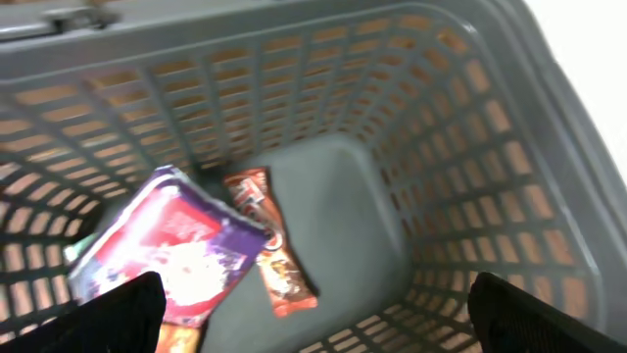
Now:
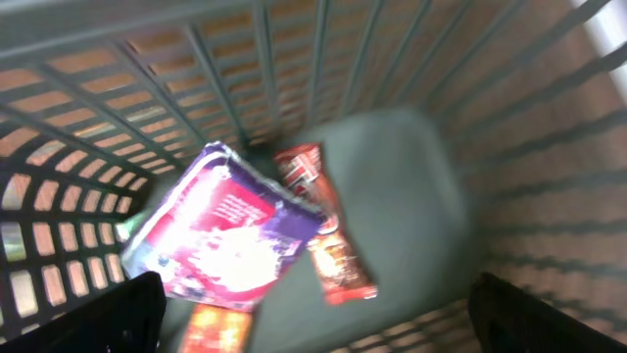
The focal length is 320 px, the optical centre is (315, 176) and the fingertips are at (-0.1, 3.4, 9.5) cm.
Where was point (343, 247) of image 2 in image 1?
[285, 262]
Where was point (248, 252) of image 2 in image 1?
[196, 266]
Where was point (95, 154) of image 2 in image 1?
[47, 177]
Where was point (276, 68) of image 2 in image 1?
[221, 101]
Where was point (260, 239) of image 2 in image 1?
[207, 254]
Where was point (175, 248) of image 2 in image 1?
[125, 263]
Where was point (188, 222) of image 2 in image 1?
[138, 238]
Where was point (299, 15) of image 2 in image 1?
[237, 59]
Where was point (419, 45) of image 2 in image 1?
[346, 82]
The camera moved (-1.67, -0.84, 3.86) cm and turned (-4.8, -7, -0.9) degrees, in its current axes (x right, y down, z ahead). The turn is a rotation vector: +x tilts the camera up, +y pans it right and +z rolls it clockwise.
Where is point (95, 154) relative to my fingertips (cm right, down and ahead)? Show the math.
In image 1: (47, 177)
Lens distortion: small, but the point shifts too little to triangulate reliably
Estimated depth ≈ 24.5 cm
Right of the camera ≈ -17.1 cm
Down from the camera ≈ -1.7 cm
From the fingertips = (right, down, depth) - fingertips = (-17.1, -1.7, 24.5) - (-0.1, 3.4, 9.5) = (-17.0, -5.1, 15.0) cm
Would the fingertips close on that exact spot? no
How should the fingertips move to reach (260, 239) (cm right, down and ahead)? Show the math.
In image 1: (207, 254)
Lens distortion: small
With the camera's turn undone = (207, 254) rotated by (4.8, 7, 0.9) degrees = (249, 223)
Parallax in y = 223 - 239 = -16 px
Pixels from centre = 223 - 176 = 47 px
Depth = (focal length * move down - pixels from centre * move ahead) / parallax = (320 * (-0.84) - 47 * 3.86) / (-16) = (-268.8 - 181.42) / (-16) = -450.22 / (-16) = 28.1 cm
Right of the camera = (x - centre x) * depth / focal length = (260 - 315) * 28.1 / 320 = -4.8 cm
Down from the camera = (y - centre y) * depth / focal length = (239 - 176) * 28.1 / 320 = 5.5 cm
From the fingertips = (right, down, depth) - fingertips = (-4.8, 5.5, 28.1) - (-0.1, 3.4, 9.5) = (-4.7, 2.1, 18.6) cm
Would the fingertips close on that exact spot? no
